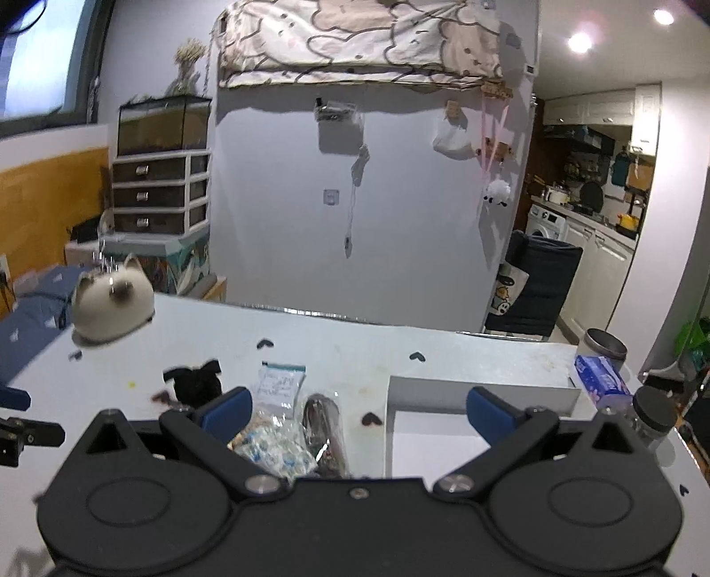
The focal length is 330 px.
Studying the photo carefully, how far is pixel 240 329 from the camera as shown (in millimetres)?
556

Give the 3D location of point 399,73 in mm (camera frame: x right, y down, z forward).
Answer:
(122, -760, 866)

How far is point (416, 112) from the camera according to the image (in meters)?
0.96

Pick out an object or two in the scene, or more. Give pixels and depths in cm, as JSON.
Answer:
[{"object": "black scrunchie", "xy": [195, 381], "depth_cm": 37.5}, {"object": "blue tissue pack", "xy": [601, 386], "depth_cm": 42.5}, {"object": "bags", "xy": [275, 448], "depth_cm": 28.4}, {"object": "flat printed packet", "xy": [281, 384], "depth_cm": 43.9}]

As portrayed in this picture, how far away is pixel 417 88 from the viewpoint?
2.986 ft

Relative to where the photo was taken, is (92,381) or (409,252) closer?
(92,381)

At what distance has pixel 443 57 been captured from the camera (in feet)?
2.70

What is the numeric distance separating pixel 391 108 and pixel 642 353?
1.76 metres

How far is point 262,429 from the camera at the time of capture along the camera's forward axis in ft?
0.96

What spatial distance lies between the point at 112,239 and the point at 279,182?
647mm

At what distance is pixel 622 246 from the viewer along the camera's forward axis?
1.57 m

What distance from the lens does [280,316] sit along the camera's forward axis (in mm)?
616

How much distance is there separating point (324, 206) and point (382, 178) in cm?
22.9

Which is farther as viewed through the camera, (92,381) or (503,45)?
(503,45)

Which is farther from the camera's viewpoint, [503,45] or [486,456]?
[503,45]

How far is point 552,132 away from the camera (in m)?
2.44

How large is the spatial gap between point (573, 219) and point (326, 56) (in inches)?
87.07

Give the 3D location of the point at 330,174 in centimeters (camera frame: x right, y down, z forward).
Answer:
(-10.9, -46.5, 107.8)
